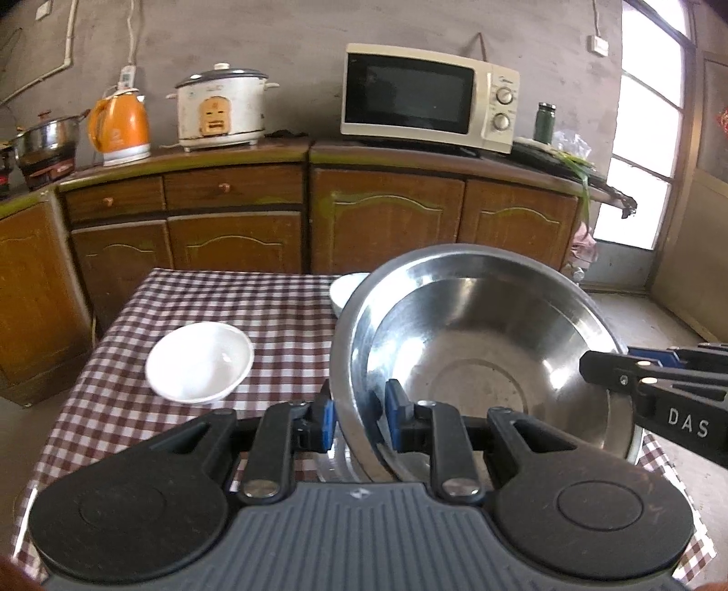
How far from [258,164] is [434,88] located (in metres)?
0.47

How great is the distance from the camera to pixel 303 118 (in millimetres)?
1061

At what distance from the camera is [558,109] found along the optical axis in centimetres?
106.3

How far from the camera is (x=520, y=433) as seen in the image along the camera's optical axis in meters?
0.08

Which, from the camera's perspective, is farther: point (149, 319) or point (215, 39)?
point (215, 39)

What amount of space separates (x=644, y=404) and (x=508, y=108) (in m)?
0.87

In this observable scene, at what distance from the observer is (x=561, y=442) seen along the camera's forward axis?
73mm

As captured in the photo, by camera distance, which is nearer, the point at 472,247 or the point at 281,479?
the point at 281,479

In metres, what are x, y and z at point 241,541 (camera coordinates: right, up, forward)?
(-0.020, -0.038, 0.044)

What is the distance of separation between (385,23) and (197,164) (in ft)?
2.76

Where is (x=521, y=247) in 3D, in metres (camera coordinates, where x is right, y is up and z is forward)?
(0.444, 0.176, 0.869)

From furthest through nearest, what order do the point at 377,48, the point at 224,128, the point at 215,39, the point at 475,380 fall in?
the point at 215,39, the point at 224,128, the point at 377,48, the point at 475,380

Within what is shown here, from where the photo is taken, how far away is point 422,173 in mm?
752

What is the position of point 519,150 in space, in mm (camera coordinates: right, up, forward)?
(468, 475, 857)

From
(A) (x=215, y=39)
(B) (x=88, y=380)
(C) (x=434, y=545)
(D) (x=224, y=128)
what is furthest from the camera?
(A) (x=215, y=39)

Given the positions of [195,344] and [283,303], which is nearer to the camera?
[195,344]

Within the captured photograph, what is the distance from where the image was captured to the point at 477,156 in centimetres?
83.1

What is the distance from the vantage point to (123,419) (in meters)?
0.36

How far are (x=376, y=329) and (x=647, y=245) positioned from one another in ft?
8.01

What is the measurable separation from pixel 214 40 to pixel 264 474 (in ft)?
4.55

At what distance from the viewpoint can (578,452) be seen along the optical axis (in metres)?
0.06

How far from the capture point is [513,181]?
0.76m

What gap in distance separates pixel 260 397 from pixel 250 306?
22.0cm
